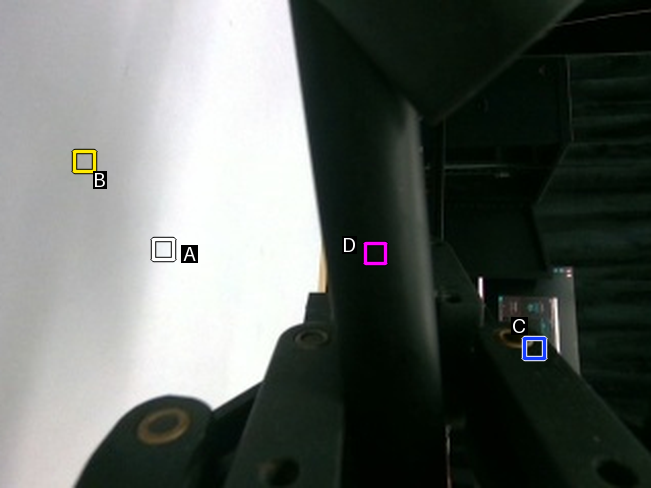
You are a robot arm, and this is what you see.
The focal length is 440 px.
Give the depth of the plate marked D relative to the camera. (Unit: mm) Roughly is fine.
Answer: About 56 mm
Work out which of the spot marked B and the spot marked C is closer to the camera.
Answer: The spot marked C
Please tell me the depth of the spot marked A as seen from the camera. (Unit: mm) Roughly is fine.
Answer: About 221 mm
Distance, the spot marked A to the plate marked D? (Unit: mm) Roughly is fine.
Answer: About 185 mm
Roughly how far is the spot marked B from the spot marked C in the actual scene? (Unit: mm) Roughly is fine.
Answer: About 172 mm
